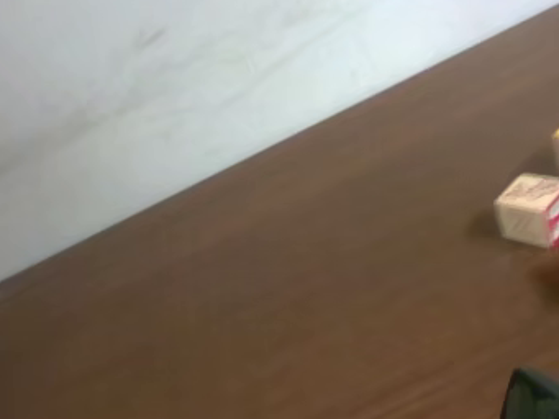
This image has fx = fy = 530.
- So how far away from us is the spot at pixel (384, 53) in this picture? A rough figure will do.
- 611 mm
- Depth of the spot at pixel (389, 355) from the viewer? A rough figure will do.
- 313 mm
- So how far away from us is the spot at pixel (222, 67) in this picture? A rough figure will do.
- 591 mm
- Are the camera and the spot at pixel (286, 184) less than 1000 mm apart? Reply YES or NO.
- YES
